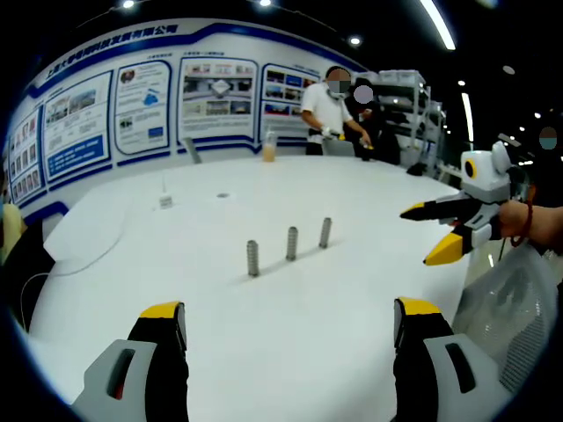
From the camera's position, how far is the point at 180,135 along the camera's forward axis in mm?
1722

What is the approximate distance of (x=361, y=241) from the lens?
1.170 ft

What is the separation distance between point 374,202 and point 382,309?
0.427 metres

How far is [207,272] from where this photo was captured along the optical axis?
254 millimetres

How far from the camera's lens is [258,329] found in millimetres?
181

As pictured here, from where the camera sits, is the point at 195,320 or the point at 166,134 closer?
the point at 195,320

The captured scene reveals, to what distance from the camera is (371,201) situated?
56.7 cm

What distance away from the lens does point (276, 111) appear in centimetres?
221.2

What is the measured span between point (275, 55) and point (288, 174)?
2.182 meters

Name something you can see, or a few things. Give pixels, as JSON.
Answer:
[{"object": "reddish band", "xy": [530, 215]}]

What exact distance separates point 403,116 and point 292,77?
1.555 meters

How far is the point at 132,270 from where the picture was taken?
0.740 feet

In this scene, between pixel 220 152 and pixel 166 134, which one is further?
pixel 220 152

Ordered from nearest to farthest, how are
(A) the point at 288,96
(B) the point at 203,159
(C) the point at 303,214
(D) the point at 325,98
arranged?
(C) the point at 303,214, (D) the point at 325,98, (B) the point at 203,159, (A) the point at 288,96

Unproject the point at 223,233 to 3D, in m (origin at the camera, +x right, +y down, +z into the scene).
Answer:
(-0.126, 0.036, 0.356)

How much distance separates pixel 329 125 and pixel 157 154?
6.072ft

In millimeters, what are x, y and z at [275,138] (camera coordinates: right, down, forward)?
(-58, -432, 986)

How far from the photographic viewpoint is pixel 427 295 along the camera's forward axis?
0.213 meters
